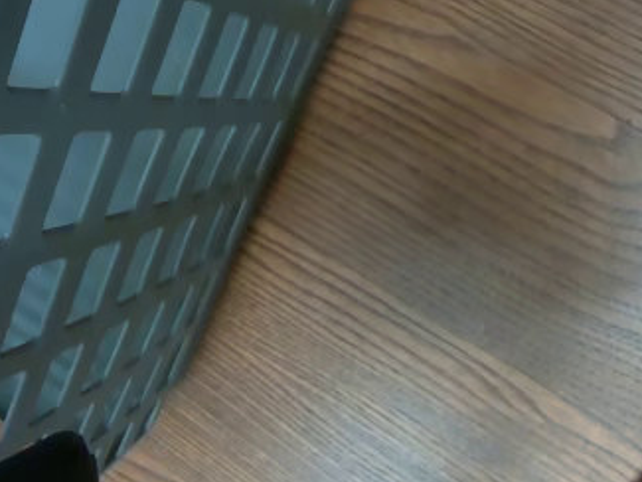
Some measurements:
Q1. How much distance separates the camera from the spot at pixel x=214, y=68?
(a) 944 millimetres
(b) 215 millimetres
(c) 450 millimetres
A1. (b) 215 millimetres

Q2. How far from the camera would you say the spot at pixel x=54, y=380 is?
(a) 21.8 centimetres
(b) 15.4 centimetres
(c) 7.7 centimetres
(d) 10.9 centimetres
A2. (a) 21.8 centimetres

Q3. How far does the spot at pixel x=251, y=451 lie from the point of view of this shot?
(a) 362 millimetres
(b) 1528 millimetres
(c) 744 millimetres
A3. (a) 362 millimetres

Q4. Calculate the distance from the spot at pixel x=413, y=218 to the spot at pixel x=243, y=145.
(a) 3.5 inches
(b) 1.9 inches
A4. (a) 3.5 inches

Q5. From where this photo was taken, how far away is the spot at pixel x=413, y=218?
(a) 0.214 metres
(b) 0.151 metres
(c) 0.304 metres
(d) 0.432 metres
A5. (c) 0.304 metres

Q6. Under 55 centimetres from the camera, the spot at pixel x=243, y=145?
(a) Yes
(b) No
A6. (a) Yes

